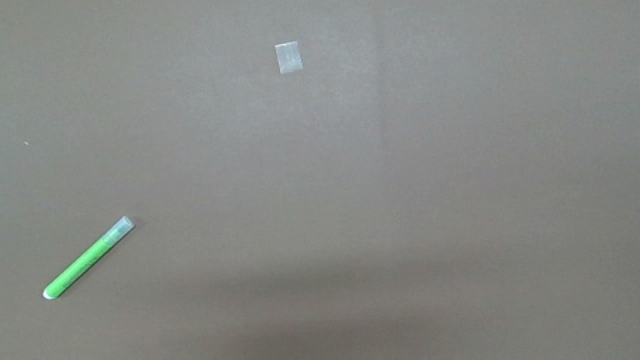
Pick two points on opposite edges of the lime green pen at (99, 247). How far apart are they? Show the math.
True size ≈ 13.5 cm
Endpoints: (45, 297), (130, 220)
Size in pixels = √((130 - 45)² + (297 - 220)²) = 115 px
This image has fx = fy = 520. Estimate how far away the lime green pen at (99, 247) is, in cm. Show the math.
Depth = focal length · true size / size in pixels = 520 · 13.5 / 115 = 61.0 cm
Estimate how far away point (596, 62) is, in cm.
53.6
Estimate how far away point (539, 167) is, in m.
0.554
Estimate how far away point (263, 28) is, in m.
0.541
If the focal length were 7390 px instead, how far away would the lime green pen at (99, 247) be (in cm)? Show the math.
Depth = focal length · true size / size in pixels = 7390 · 13.5 / 115 = 867.5 cm
